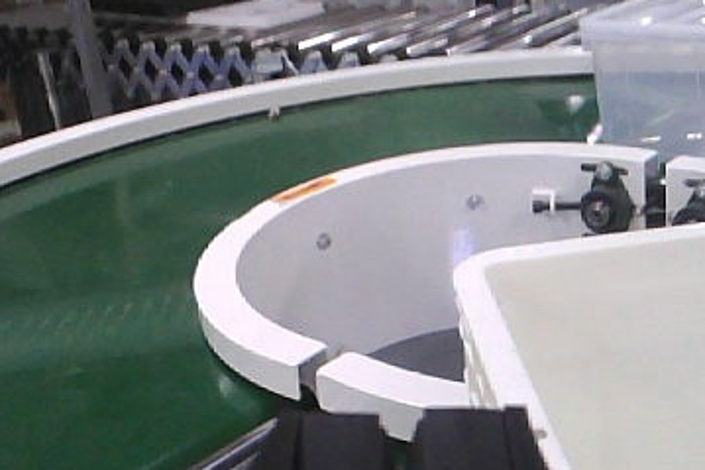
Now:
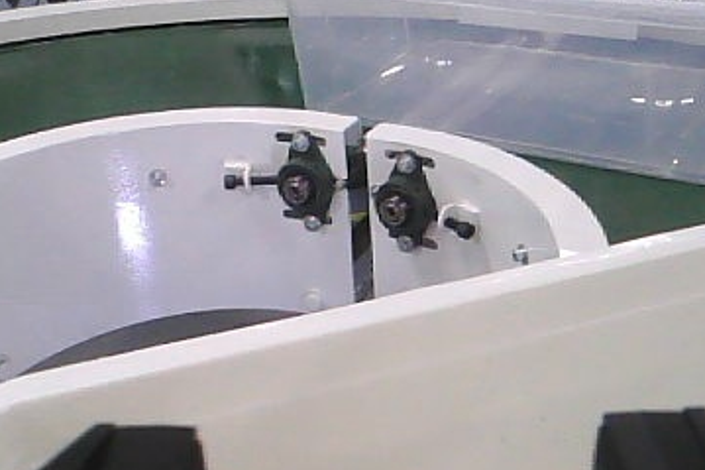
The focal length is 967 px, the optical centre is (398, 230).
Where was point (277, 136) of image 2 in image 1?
[582, 167]
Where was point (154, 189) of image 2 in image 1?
[470, 212]
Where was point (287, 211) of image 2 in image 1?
[587, 233]
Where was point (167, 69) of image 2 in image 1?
[475, 117]
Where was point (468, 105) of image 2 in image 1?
out of view
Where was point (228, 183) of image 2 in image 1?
[536, 208]
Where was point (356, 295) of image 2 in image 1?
hidden
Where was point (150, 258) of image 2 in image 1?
hidden
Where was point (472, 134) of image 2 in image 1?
out of view
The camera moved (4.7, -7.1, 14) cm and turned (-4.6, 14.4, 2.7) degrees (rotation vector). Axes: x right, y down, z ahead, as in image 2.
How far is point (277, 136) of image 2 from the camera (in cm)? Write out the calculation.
In image 1: (582, 167)
Lens distortion: small
Without the rotation = (582, 167) rotated by (4.6, -14.4, -2.7) degrees = (332, 87)
Disparity in x = 332 - 277 = 55 px
Pixels from centre = 332 - 398 = -66 px
Depth = (focal length * move right - pixels from centre * move ahead) / disparity = (967 * 4.7 - (-66) * 14) / 55 = (4544.9 - (-924)) / 55 = 5468.9 / 55 = 99.4 cm
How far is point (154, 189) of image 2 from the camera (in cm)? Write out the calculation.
In image 1: (470, 212)
Lens distortion: small
Without the rotation = (470, 212) rotated by (4.6, -14.4, -2.7) degrees = (222, 135)
Disparity in x = 222 - 154 = 68 px
Pixels from centre = 222 - 398 = -176 px
Depth = (focal length * move right - pixels from centre * move ahead) / disparity = (967 * 4.7 - (-176) * 14) / 68 = (4544.9 - (-2464)) / 68 = 7008.9 / 68 = 103.1 cm
